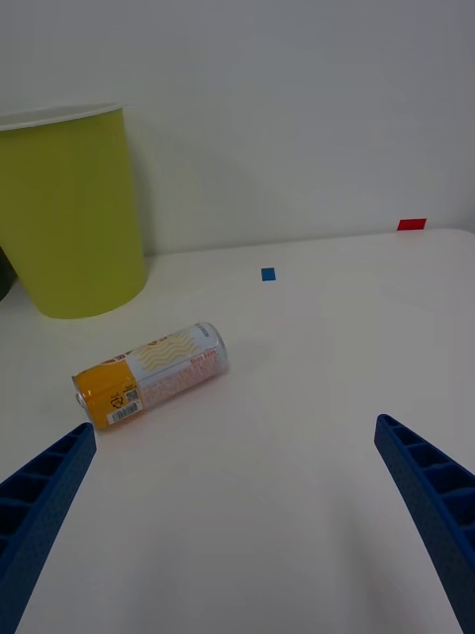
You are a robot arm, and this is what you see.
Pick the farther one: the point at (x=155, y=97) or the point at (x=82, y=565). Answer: point at (x=155, y=97)
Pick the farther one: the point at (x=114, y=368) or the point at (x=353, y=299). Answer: point at (x=353, y=299)
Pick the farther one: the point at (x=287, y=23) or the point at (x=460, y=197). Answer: point at (x=460, y=197)
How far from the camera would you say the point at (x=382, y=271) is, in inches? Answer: 21.0
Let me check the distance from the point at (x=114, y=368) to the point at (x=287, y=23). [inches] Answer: 18.2
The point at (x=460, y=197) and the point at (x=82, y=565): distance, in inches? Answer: 27.0
